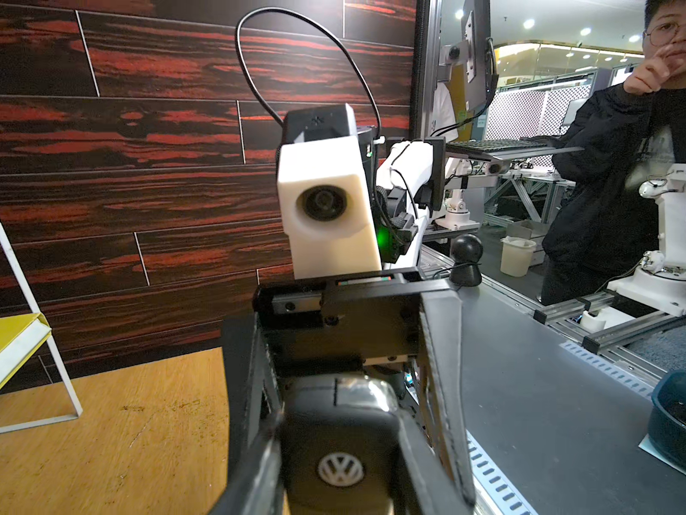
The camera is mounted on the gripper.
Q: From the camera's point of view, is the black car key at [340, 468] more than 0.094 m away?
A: No
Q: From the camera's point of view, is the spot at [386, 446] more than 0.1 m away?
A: No
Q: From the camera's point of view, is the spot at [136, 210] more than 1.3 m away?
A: No
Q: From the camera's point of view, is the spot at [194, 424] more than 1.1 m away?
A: No
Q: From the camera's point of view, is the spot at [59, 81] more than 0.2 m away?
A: Yes
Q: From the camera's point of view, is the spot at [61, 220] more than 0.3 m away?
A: Yes
